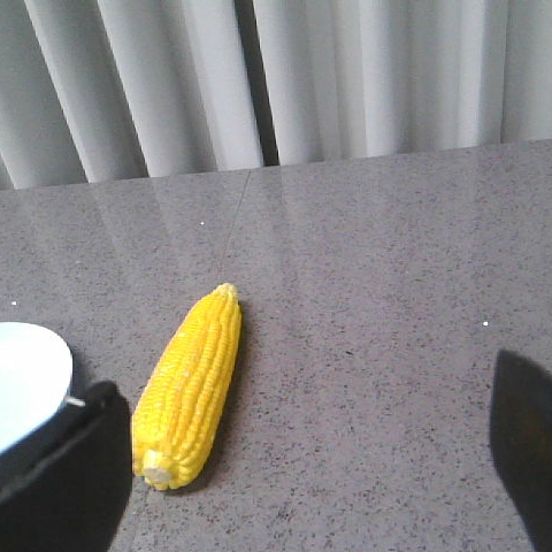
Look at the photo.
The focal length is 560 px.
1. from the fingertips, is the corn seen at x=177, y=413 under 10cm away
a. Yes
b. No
b. No
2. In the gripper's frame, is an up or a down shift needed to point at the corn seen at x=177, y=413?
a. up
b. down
b. down
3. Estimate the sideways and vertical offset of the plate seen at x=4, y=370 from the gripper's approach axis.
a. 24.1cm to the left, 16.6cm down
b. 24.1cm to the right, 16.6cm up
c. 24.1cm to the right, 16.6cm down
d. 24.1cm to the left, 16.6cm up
a. 24.1cm to the left, 16.6cm down
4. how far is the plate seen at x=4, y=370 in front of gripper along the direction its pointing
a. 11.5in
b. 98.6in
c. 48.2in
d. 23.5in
a. 11.5in
